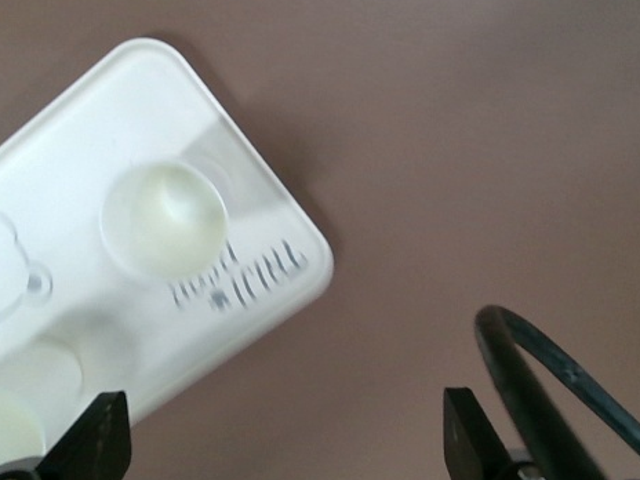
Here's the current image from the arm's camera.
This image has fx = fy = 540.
- What distance along the pointing axis separates the jaws from the cup located at (166, 217)?
- About 23.7 centimetres
- lateral offset of the cup located at (166, 217) from the gripper fingers?
- Left by 10.2 centimetres
- Operator here: in the gripper camera, should I jog up or down to aim at the cup located at (166, 217)?
- Up
